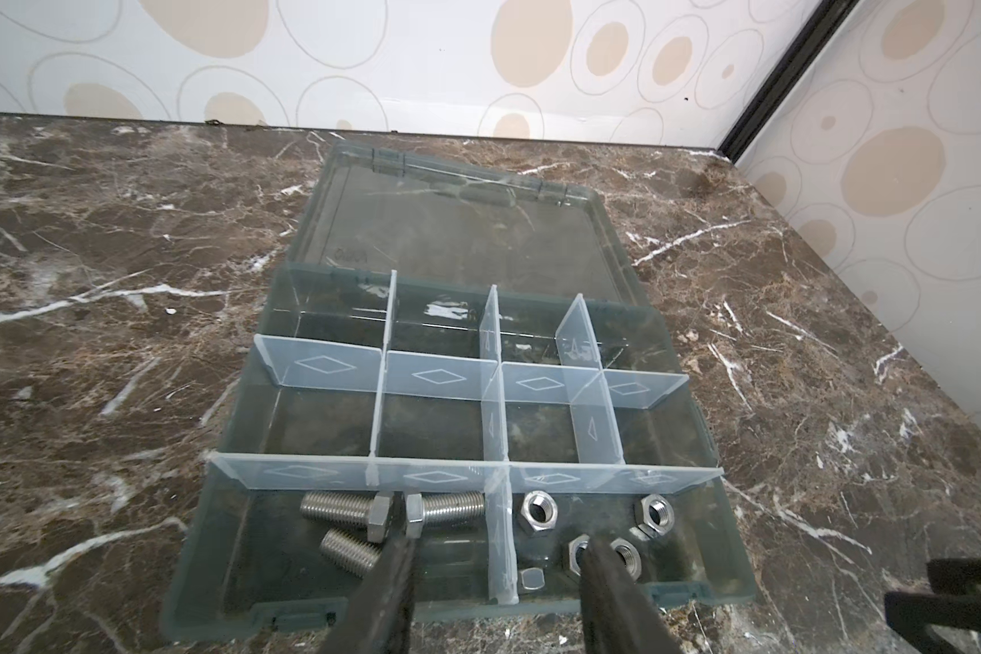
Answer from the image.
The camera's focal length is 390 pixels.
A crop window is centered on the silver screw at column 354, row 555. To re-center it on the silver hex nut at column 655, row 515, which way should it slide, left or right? Right.
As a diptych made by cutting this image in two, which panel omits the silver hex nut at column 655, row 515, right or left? Left.
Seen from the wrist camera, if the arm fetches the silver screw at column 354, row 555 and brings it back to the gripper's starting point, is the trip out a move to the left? Yes.
